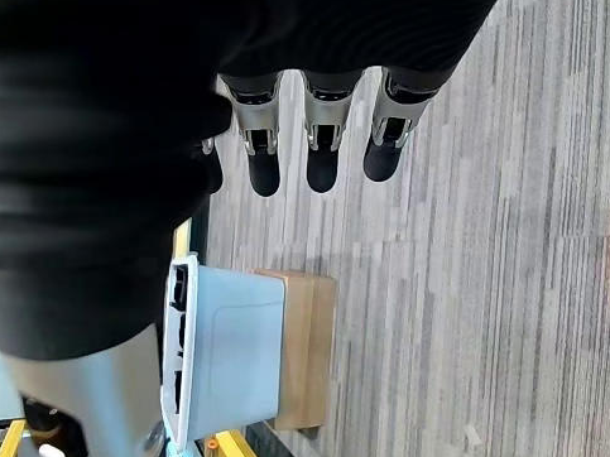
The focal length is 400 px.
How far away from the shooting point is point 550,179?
22.07 inches

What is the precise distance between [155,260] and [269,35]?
1.67 inches

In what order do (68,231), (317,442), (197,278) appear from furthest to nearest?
(317,442)
(197,278)
(68,231)

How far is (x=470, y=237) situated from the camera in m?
0.66

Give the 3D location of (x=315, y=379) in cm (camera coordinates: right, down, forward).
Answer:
(2.5, 37.5, 97.3)

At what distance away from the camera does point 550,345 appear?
0.55 m

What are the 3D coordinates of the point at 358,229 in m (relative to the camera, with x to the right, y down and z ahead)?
(0.123, 0.002, 0.921)

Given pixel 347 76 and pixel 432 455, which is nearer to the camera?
pixel 347 76

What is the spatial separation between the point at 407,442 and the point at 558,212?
0.51m

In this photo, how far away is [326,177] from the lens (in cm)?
18.7

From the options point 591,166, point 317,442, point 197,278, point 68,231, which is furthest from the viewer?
point 317,442

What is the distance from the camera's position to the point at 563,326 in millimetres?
537

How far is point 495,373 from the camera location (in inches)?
24.25

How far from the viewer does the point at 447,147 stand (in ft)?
2.33

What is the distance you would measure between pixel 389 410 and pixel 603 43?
0.70 m

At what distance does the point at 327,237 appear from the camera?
1.02m

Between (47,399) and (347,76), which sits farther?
(347,76)

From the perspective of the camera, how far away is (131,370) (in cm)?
7.0

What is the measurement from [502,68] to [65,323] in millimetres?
710

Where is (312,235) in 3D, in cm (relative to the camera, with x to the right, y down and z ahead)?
(2.1, 1.9, 108.2)

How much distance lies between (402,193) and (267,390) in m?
0.55

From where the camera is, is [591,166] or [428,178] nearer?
[591,166]

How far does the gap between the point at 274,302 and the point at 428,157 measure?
47.2cm
